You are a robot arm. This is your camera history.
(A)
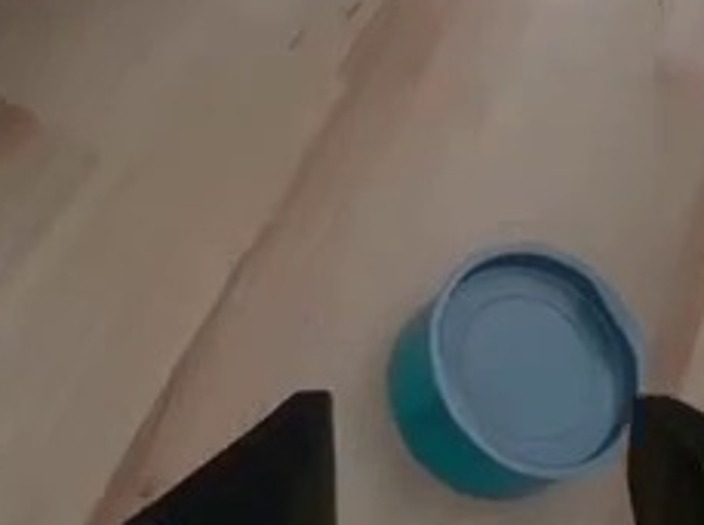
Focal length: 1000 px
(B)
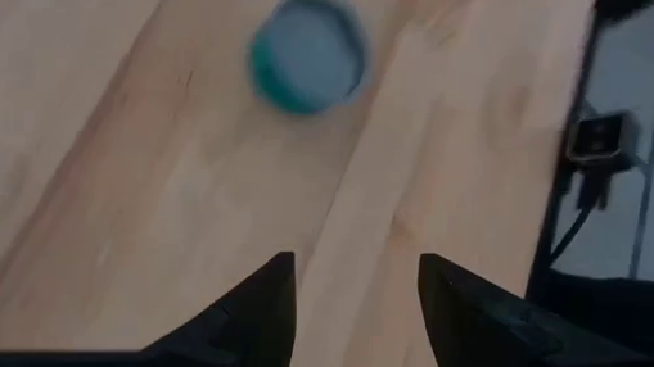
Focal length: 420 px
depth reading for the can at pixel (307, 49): 9.2 inches
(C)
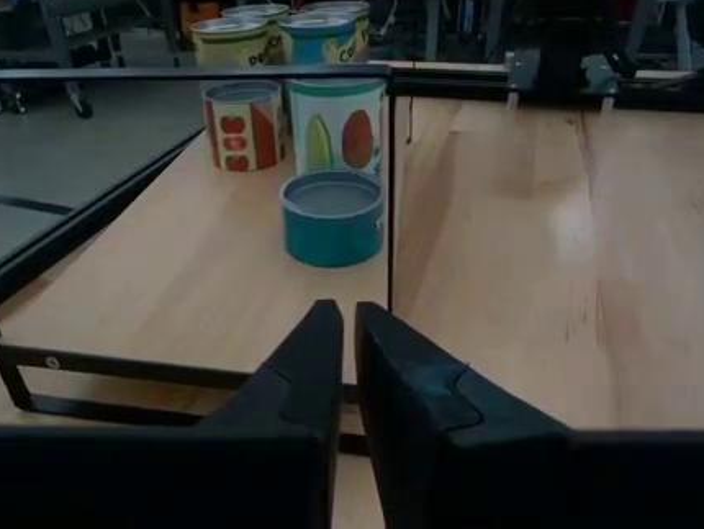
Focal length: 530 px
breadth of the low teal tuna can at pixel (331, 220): 2.3 inches
